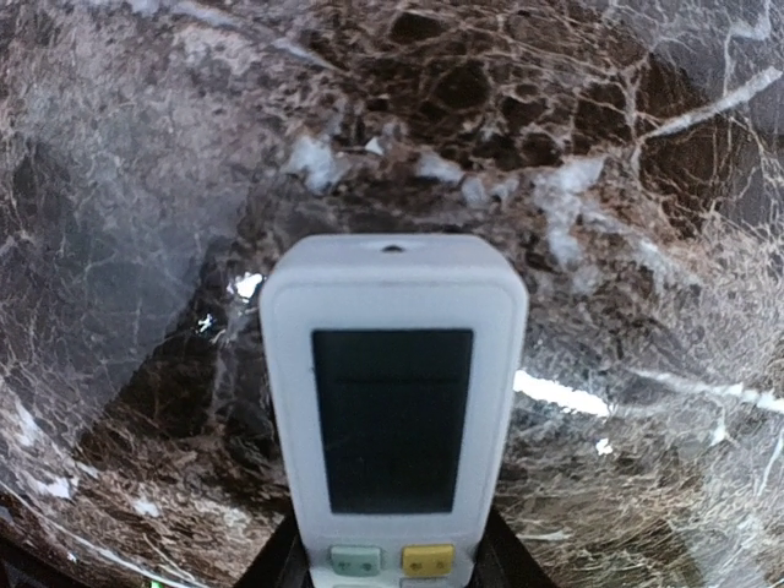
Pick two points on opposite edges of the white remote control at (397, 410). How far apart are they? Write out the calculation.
True size ≈ 3.5 cm
Opposite edges: (275, 410), (510, 410)
Size in the image = 510 - 275 = 235 px
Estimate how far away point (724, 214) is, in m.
0.066
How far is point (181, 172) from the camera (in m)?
0.064
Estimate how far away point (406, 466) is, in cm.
6.3
